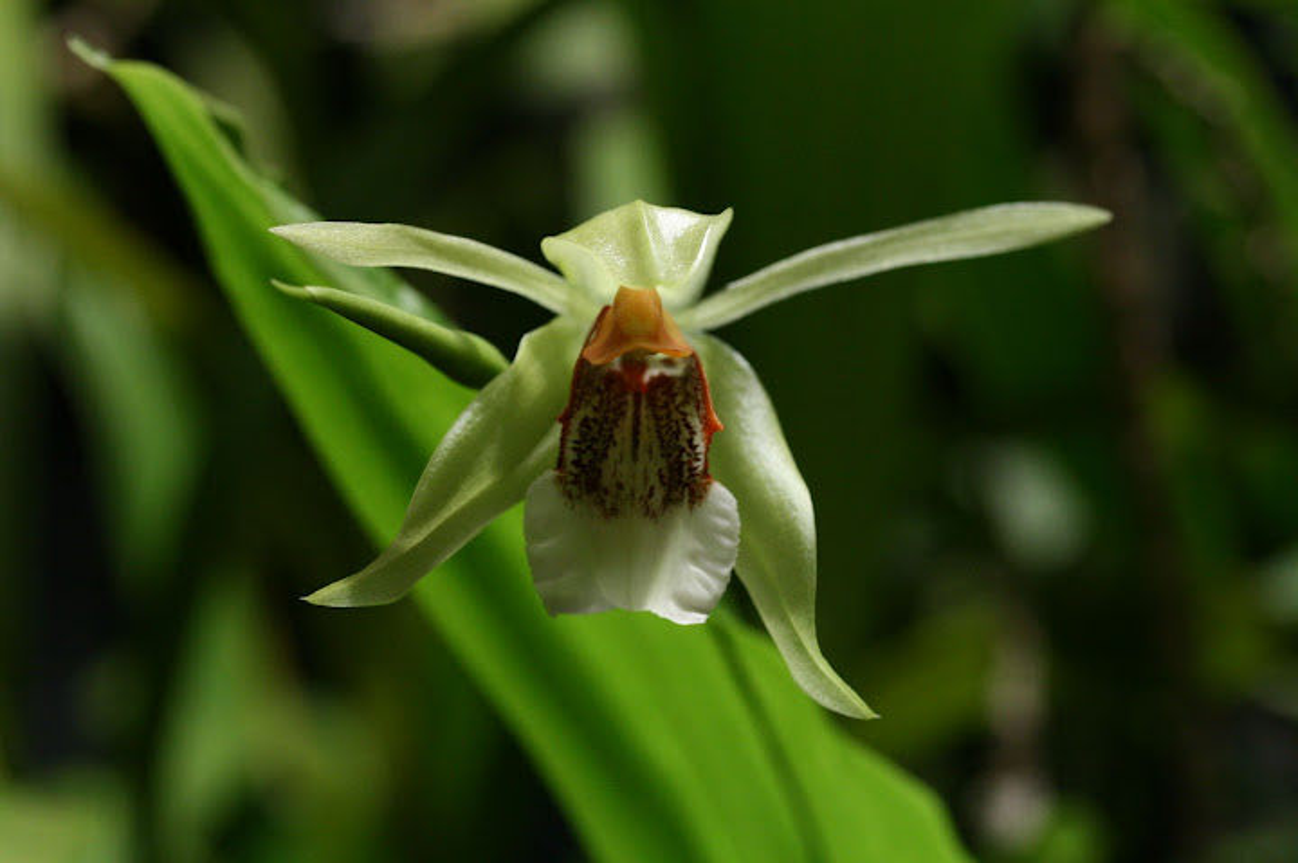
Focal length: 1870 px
1. How wide is the labellum at (633, 478), so I know how far to open the claw? Answer in centimeters.
1.6 cm.
2. Tell me how far into the scene the pale green petal at (896, 253) sits, measured from the camera. Answer in centimeters.
15.2 cm.
3. Could you tell me how long the orchid flower at (635, 411) is in the real world? Answer in centimeters.
7.2 cm.
4. What is the length of the pale green petal at (896, 253) at its widest or tallest, whichever is longer? Answer in centimeters.
3.5 cm.
5. Find the depth of the orchid flower at (635, 411). Answer in centimeters.
16.4 cm.
